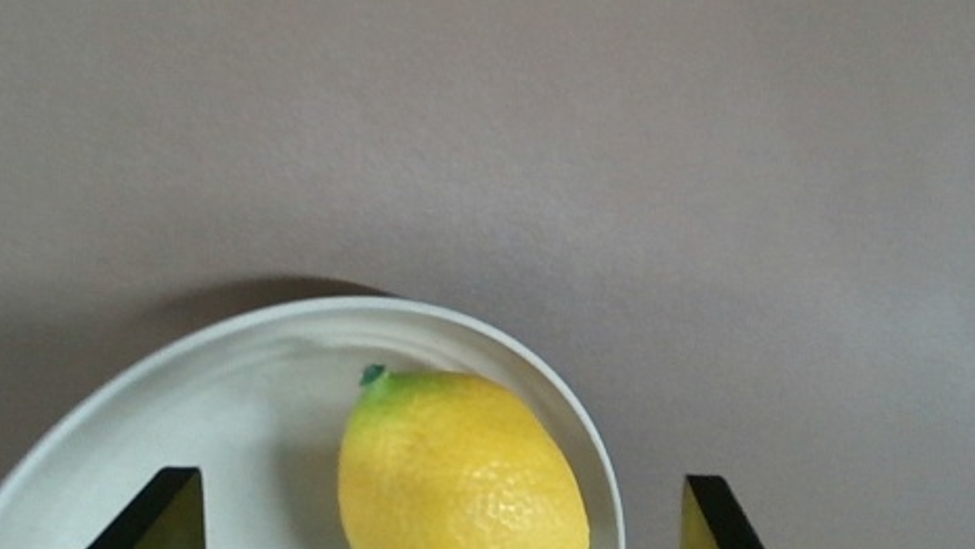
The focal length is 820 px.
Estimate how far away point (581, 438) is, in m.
0.248
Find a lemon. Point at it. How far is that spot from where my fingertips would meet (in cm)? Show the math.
Where the fingertips would meet: at (444, 513), depth ≈ 16.4 cm
Lemon: at (462, 512), depth ≈ 19.2 cm
Forward = object depth − fingertip depth = 19.2 − 16.4 = 2.8 cm
Right of the fingertips ≈ 0.3 cm
Down from the fingertips ≈ 1.0 cm
Straight-line distance = √(forward² + right² + down²) = √(2.8² + 0.3² + 1.0²) = 3.0 cm
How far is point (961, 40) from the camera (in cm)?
36.6
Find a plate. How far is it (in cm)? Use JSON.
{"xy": [248, 401], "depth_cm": 22.3}
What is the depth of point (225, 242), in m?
0.225
